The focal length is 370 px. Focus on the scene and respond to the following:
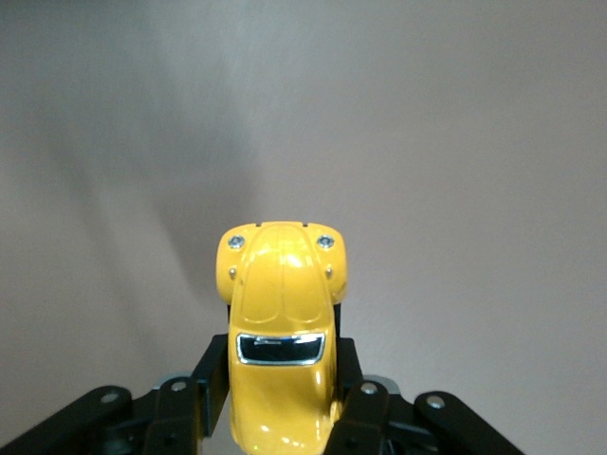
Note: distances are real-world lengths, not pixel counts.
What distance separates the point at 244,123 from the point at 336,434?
0.620 ft

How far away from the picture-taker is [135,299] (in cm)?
23.4

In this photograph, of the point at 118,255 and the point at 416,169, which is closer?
the point at 118,255

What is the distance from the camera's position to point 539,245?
281 mm

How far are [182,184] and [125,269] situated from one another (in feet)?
0.213

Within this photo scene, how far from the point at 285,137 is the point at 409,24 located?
111 mm

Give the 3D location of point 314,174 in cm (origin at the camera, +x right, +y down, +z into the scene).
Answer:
(0.5, -3.7, 24.3)

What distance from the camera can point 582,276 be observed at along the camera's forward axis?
0.293 meters

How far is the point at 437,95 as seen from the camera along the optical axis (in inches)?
9.84

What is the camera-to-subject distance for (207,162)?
0.754 ft

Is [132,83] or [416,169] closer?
[132,83]

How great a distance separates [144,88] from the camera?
0.218 metres

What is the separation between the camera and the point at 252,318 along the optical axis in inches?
4.89

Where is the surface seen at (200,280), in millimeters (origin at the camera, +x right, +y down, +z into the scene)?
(-69, 32, 239)

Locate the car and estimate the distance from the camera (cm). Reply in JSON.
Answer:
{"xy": [283, 331], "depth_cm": 12.3}

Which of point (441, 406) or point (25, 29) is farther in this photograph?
point (25, 29)

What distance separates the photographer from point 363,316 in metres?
0.263

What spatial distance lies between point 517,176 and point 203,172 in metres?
0.224
